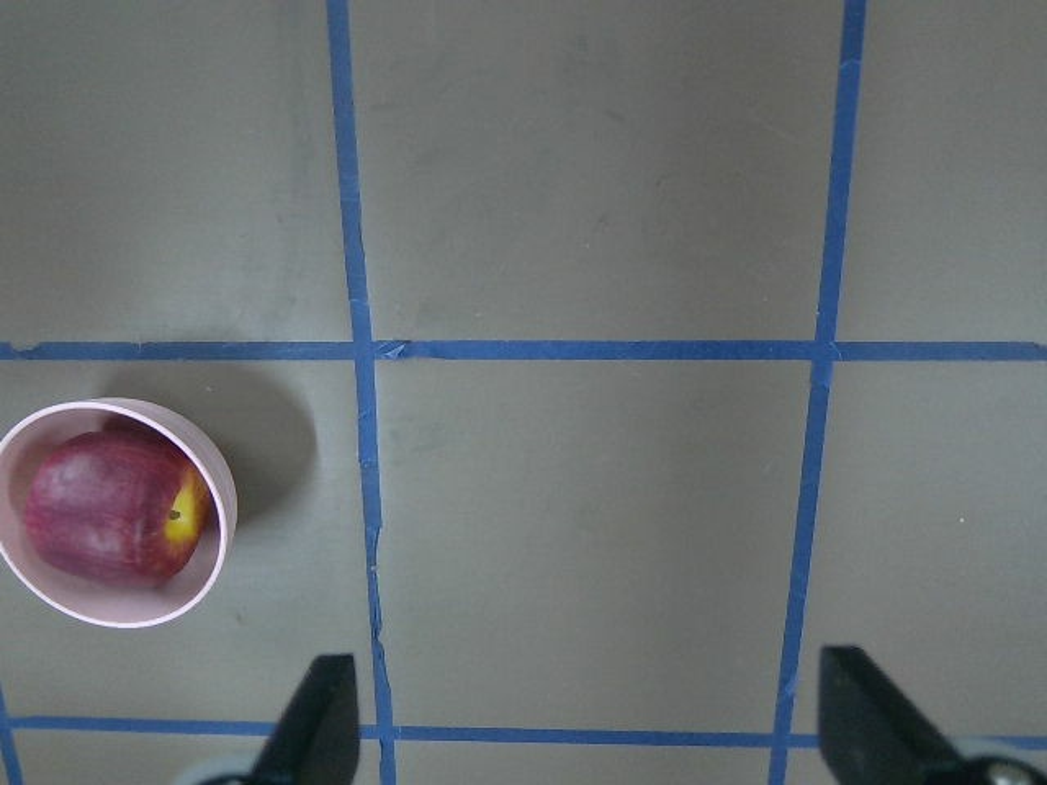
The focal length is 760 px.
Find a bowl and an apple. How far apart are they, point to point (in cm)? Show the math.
Bowl: pixel (89, 601), depth ≈ 38.8 cm
Apple: pixel (118, 506), depth ≈ 35.6 cm
Difference in the image plane ≈ 6.2 cm
Depth difference = 38.8 − 35.6 = 3.2 cm
Distance = √(difference in the image plane² + depth difference²) = √(6.2² + 3.2²) = 7.0 cm
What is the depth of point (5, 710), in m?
0.47
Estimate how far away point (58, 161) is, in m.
0.37
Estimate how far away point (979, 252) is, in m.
0.37
